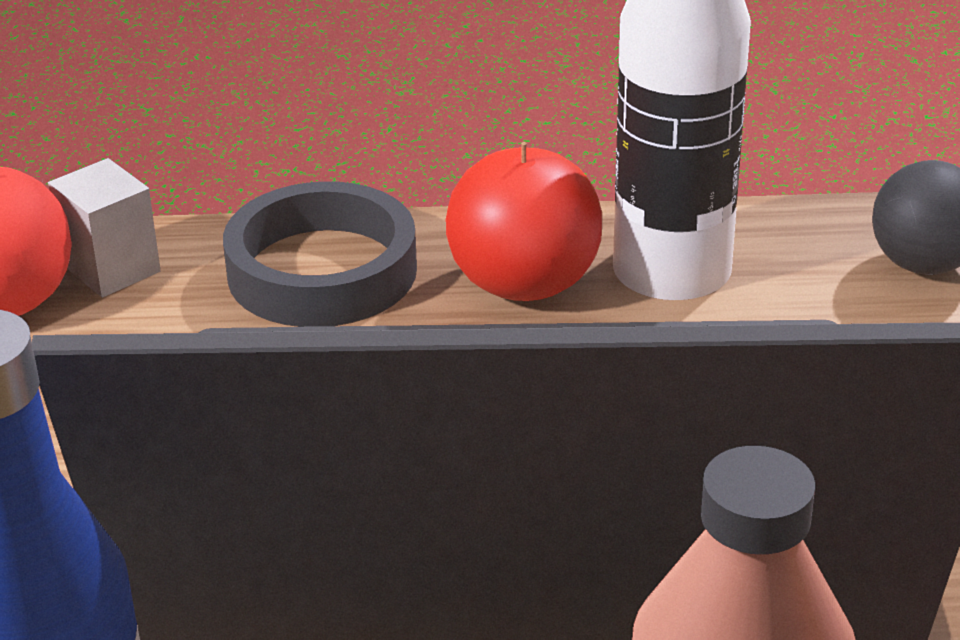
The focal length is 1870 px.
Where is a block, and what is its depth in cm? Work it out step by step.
Position in the image: (108, 226)
Edges: (93, 164), (122, 288)
Span in pixels = sqrt((122 - 93)^2 + (288 - 164)^2) = 127 px
Physical span ≈ 6.4 cm
Distance from the camera = focal length * physical span / span in pixels = 1870 * 6.4 / 127 = 94.2 cm
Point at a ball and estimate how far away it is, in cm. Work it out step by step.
Position in the image: (920, 217)
Edges: (916, 162), (916, 272)
Span in pixels = 272 - 162 = 110 px
Physical span ≈ 5.4 cm
Distance from the camera = focal length * physical span / span in pixels = 1870 * 5.4 / 110 = 91.8 cm
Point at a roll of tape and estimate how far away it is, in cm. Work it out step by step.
Position in the image: (326, 290)
Edges: (225, 259), (415, 248)
Span in pixels = sqrt((415 - 225)^2 + (259 - 248)^2) = 190 px
Physical span ≈ 9.3 cm
Distance from the camera = focal length * physical span / span in pixels = 1870 * 9.3 / 190 = 91.5 cm
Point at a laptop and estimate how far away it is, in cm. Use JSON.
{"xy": [496, 469], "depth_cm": 62.7}
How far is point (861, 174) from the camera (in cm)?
238.2
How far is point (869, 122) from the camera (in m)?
2.488
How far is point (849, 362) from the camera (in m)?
0.582
